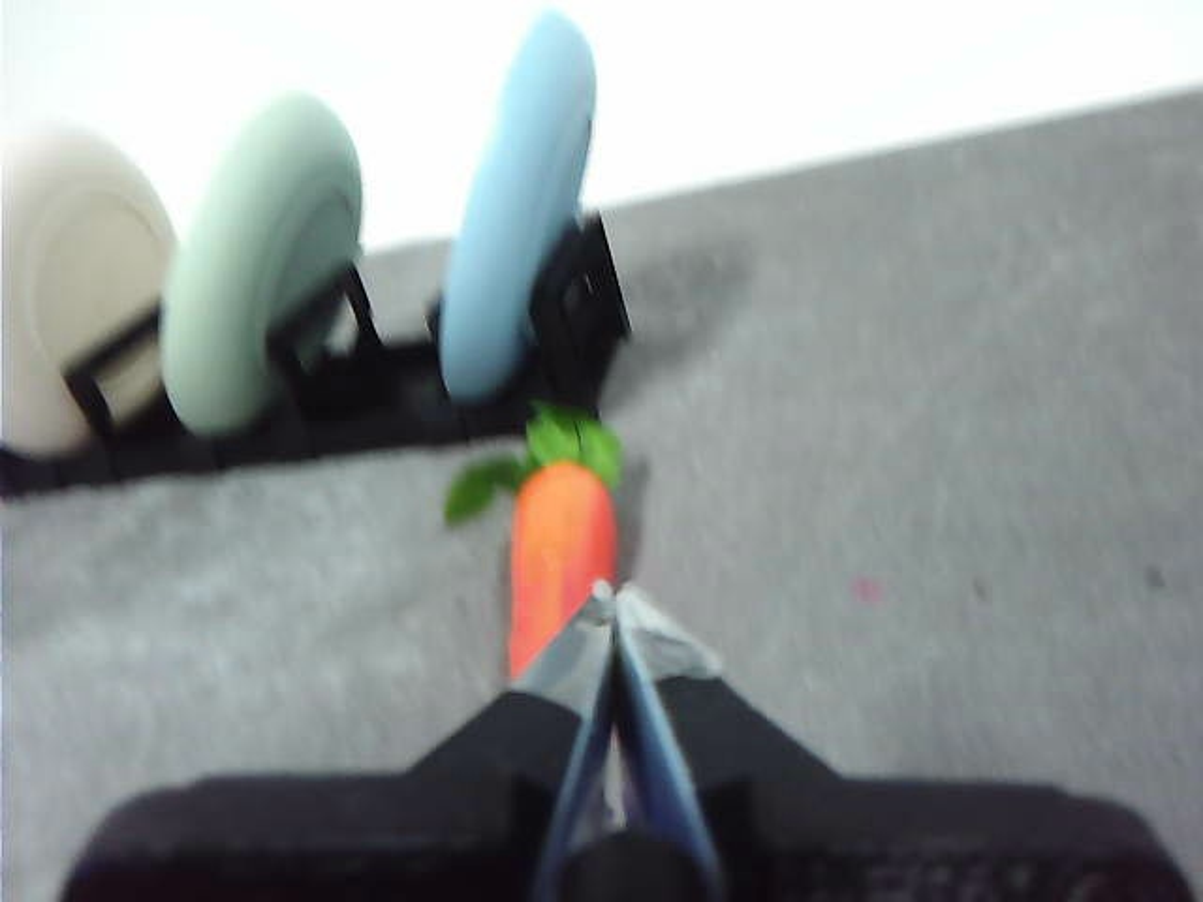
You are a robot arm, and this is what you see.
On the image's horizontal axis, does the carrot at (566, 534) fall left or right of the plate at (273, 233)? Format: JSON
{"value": "right"}

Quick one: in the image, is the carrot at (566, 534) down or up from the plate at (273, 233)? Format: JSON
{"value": "down"}

